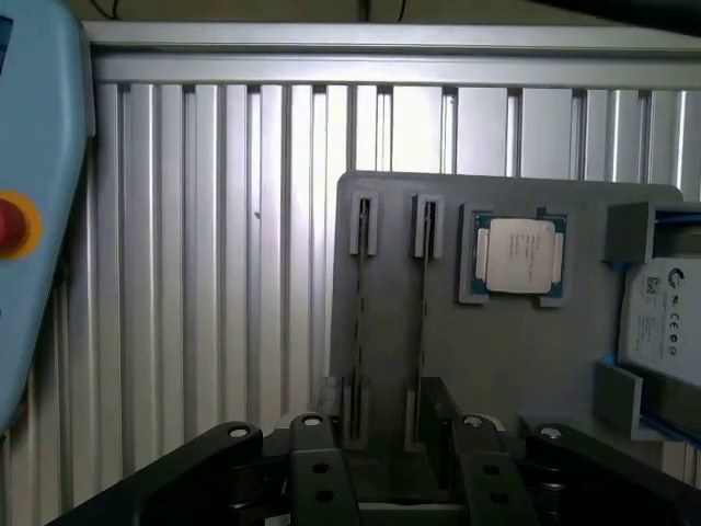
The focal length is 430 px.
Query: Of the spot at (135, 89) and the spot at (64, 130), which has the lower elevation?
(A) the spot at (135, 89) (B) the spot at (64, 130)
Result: (A) the spot at (135, 89)
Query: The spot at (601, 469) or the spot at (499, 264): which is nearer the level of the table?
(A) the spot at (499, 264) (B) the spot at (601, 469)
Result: (A) the spot at (499, 264)
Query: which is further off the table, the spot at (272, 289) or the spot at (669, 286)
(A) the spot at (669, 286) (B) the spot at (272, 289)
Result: (A) the spot at (669, 286)
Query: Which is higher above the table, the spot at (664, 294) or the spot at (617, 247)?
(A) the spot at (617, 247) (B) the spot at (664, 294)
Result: (B) the spot at (664, 294)
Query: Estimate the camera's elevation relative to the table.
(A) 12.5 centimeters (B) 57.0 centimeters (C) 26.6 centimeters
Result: (C) 26.6 centimeters
